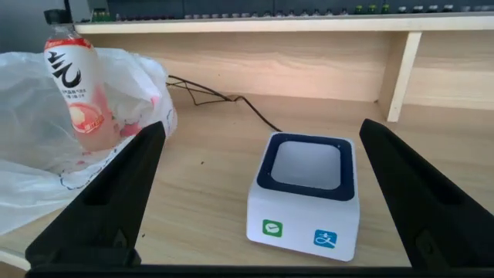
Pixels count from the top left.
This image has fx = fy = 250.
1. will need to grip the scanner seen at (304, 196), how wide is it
~9.0 centimetres
